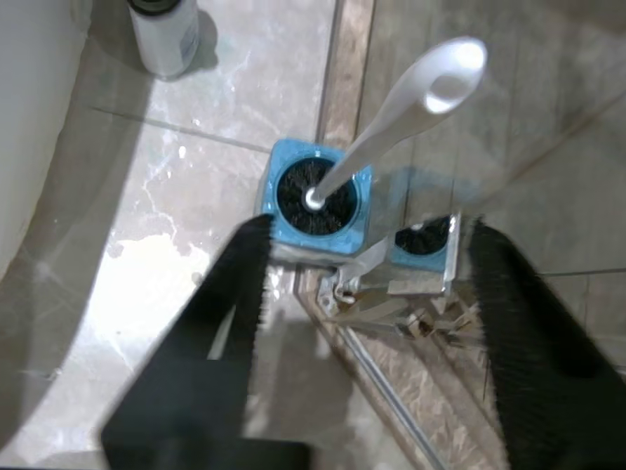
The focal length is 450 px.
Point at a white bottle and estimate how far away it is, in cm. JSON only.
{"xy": [165, 41], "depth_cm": 49.5}
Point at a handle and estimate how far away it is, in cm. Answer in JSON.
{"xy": [439, 81], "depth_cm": 16.7}
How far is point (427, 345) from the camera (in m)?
0.598
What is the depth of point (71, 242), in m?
0.525
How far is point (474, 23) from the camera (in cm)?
69.8
